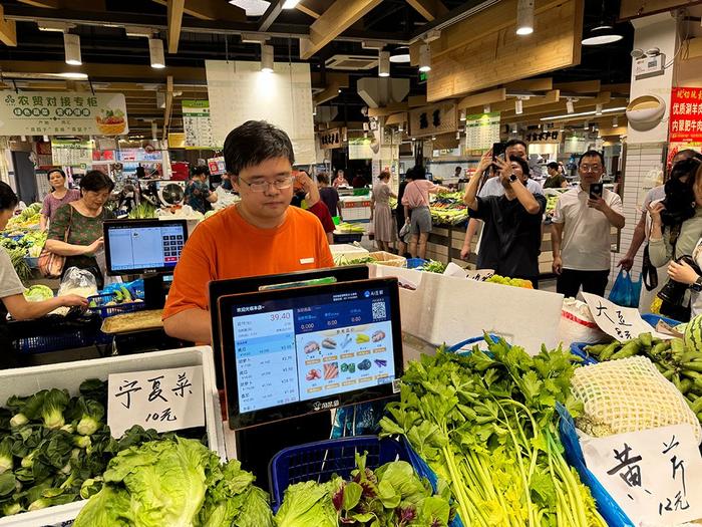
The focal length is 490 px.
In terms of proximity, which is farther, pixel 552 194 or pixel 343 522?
pixel 552 194

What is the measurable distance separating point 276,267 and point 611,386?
1236mm

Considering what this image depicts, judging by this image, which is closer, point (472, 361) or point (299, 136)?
point (472, 361)

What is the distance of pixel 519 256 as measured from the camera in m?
4.14

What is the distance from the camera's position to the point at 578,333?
220cm

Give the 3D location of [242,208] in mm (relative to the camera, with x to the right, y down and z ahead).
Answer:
(-432, -219, 1931)

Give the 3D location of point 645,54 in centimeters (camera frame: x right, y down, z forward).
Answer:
(337, -239, 556)

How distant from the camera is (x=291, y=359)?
1.30 metres

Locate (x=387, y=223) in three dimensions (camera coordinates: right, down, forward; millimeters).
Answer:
(854, -936, 11336)

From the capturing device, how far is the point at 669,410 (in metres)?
1.43

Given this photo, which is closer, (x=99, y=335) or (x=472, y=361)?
(x=472, y=361)

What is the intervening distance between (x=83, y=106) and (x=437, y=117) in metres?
6.58

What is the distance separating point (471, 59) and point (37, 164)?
14530 millimetres

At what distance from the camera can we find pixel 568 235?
4707mm

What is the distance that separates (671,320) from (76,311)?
3.65 metres

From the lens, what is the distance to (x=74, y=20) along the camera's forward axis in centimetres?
411

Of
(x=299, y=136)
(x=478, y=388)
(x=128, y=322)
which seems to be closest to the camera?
(x=478, y=388)

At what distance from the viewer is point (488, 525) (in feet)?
3.80

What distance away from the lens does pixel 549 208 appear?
9703 millimetres

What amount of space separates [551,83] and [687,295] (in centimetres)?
664

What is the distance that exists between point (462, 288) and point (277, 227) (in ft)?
2.55

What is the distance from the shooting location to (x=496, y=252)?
4.25 meters

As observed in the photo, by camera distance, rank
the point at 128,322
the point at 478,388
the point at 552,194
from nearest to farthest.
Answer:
the point at 478,388 < the point at 128,322 < the point at 552,194
